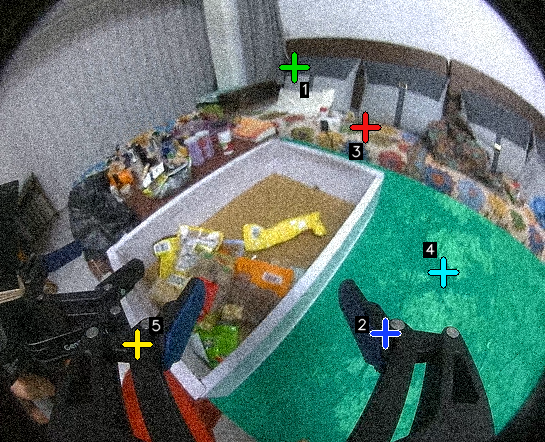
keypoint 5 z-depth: 2.4 inches
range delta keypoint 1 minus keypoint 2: 46.0 inches
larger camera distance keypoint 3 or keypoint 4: keypoint 3
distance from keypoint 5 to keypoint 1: 67.6 inches
